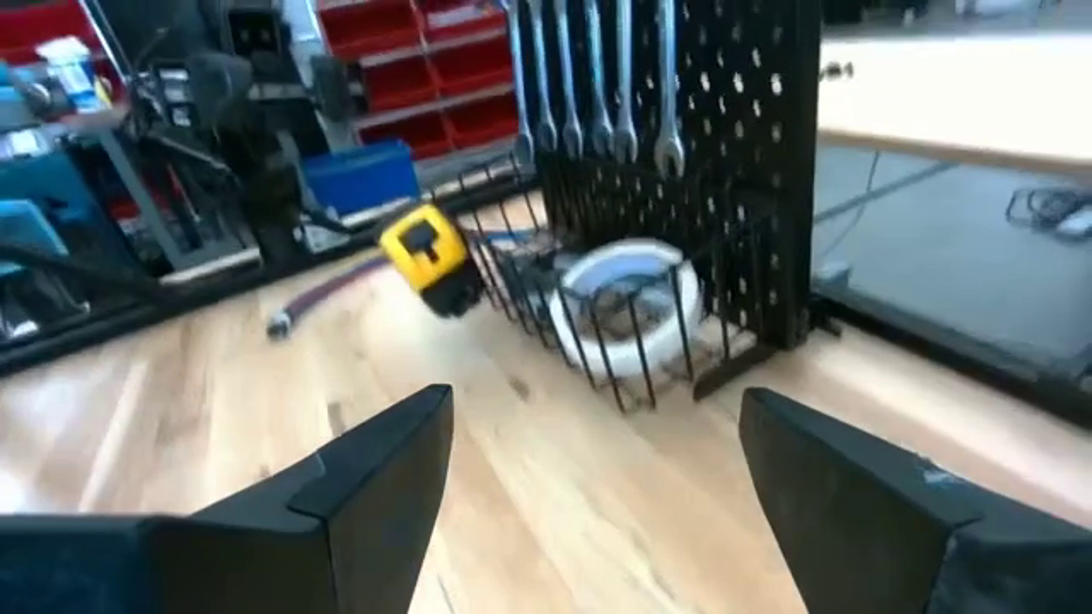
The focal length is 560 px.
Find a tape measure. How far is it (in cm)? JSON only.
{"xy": [422, 244], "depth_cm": 39.8}
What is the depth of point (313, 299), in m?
0.623
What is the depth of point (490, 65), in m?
3.607
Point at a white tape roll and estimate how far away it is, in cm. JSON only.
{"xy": [632, 258], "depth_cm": 39.4}
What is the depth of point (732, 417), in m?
0.347
